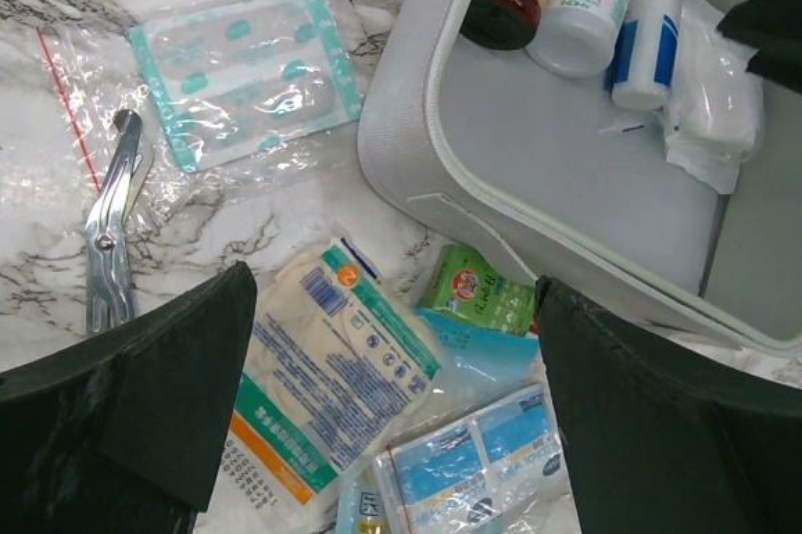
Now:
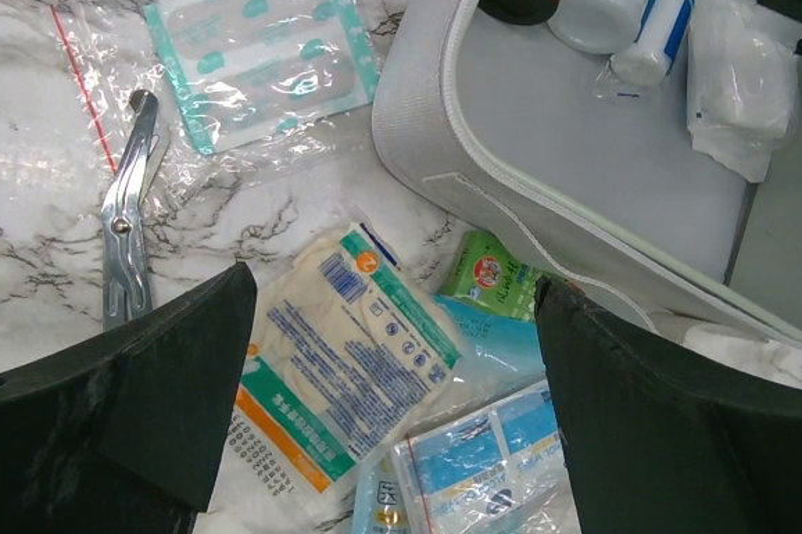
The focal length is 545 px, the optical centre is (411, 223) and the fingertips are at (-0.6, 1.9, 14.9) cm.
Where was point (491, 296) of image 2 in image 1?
[469, 308]
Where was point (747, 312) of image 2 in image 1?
[720, 322]
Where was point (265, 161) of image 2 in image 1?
[248, 178]
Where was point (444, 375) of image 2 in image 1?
[424, 386]
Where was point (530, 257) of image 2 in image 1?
[511, 271]
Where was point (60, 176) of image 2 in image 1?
[44, 195]
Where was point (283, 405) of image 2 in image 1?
[266, 418]
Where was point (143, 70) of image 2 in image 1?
[128, 90]
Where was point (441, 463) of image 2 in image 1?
[423, 473]
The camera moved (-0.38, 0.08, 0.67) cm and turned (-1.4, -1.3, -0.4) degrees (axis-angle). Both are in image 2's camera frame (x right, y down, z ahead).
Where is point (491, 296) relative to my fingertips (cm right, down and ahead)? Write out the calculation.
Same point in image 1: (469, 308)
Lens distortion: small
With the camera's turn undone = (469, 308) rotated by (1.4, 1.3, 0.4) degrees = (481, 295)
Parallax in x = 481 - 491 = -10 px
Pixels from centre = 481 - 411 = 70 px
Depth = (focal length * move right - pixels from centre * move ahead) / parallax = (545 * (-0.38) - 70 * 0.67) / (-10) = (-207.1 - 46.9) / (-10) = -254 / (-10) = 25.4 cm
Right of the camera = (x - centre x) * depth / focal length = (491 - 411) * 25.4 / 545 = 3.7 cm
Down from the camera = (y - centre y) * depth / focal length = (296 - 223) * 25.4 / 545 = 3.4 cm
From the fingertips = (right, down, depth) - fingertips = (3.7, 3.4, 25.4) - (-0.6, 1.9, 14.9) = (4.3, 1.5, 10.5) cm
Would the fingertips close on that exact spot? no
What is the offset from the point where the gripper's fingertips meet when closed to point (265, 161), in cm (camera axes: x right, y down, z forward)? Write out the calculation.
Same point in image 1: (248, 178)
Lens distortion: small
With the camera's turn undone = (248, 178) rotated by (1.4, 1.3, 0.4) degrees = (261, 164)
Parallax in x = 261 - 265 = -4 px, too small to triangulate
Depth by eye: about 24.0 cm
Right of the camera = (x - centre x) * depth / focal length = (265 - 411) * 24.0 / 545 = -6.4 cm
Down from the camera = (y - centre y) * depth / focal length = (161 - 223) * 24.0 / 545 = -2.7 cm
From the fingertips = (right, down, depth) - fingertips = (-6.4, -2.7, 24.0) - (-0.6, 1.9, 14.9) = (-5.8, -4.6, 9.1) cm
Would the fingertips close on that exact spot? no
